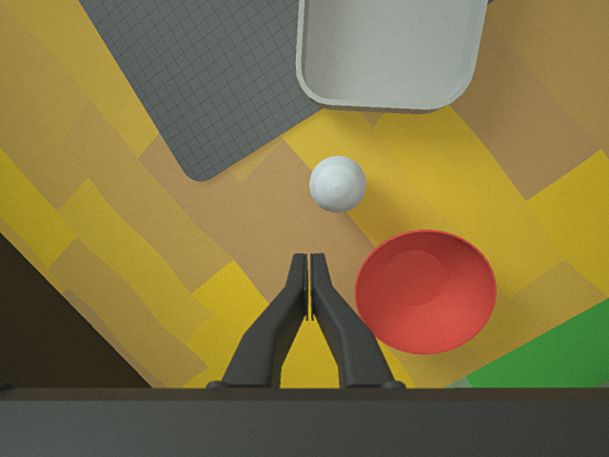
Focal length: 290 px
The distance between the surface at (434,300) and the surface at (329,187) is 5.5 inches.
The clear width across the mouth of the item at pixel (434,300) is 3.9 inches.
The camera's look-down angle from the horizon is 74°.
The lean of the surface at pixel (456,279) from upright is 48°.
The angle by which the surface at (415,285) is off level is 0°.
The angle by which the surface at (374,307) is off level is 49°.
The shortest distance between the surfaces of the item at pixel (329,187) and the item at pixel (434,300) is 1.3 inches.
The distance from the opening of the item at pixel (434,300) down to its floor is 1.2 inches.
